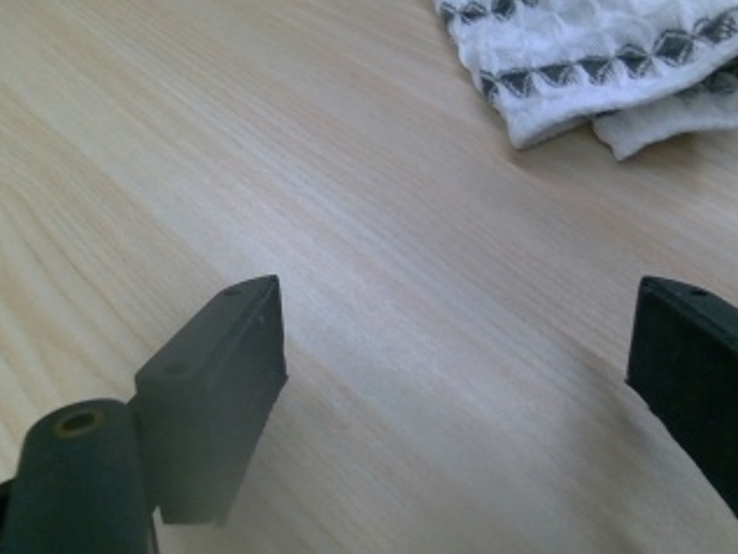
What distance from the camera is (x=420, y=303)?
4.89 inches

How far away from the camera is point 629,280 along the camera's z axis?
0.401ft

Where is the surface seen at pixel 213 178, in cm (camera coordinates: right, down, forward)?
(-4.4, -2.8, 14.9)

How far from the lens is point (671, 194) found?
13.4cm

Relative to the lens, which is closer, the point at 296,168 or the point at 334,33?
the point at 296,168

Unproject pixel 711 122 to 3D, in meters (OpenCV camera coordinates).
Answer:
(0.097, -0.044, 0.134)

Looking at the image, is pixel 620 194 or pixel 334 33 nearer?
pixel 620 194

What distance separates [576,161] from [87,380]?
138 millimetres

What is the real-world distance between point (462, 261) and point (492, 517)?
6.0 cm

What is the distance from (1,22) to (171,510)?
0.203 meters

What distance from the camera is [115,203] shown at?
14.7cm

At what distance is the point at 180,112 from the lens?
163 millimetres

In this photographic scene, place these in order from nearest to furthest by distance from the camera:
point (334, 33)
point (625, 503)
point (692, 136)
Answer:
point (625, 503) → point (692, 136) → point (334, 33)

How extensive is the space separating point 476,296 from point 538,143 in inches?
2.18

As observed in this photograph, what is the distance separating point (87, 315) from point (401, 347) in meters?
0.078

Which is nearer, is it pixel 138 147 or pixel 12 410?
pixel 12 410

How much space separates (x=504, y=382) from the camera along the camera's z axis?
0.113 metres

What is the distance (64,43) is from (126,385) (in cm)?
13.4

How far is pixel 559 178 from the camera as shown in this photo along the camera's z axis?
139 mm

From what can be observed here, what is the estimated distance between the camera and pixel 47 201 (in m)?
0.149

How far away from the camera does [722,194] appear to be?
13.2 centimetres

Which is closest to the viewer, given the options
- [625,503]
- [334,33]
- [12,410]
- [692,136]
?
[625,503]

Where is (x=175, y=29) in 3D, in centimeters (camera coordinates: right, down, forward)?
(-6.8, -8.8, 18.4)
